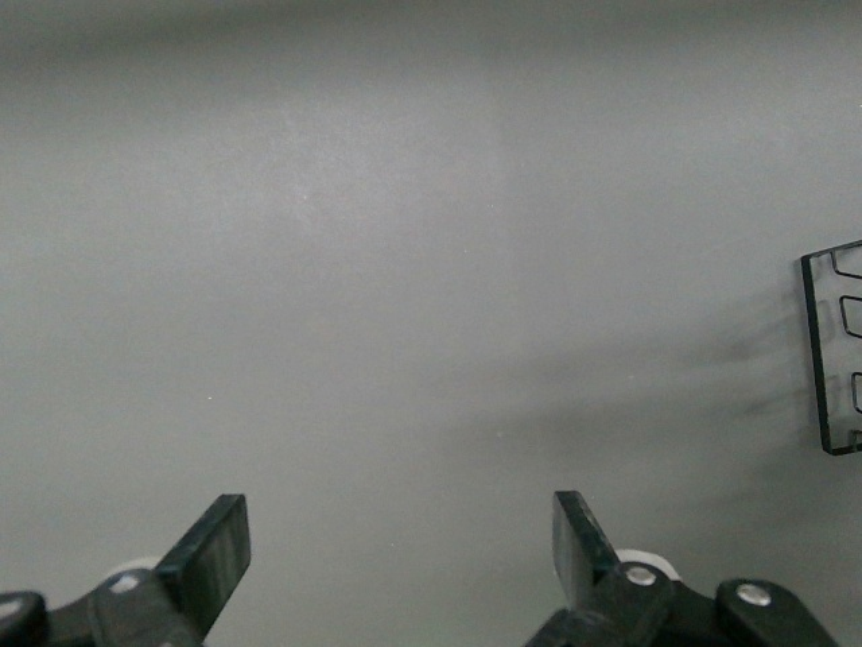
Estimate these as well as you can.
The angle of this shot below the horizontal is 81°.
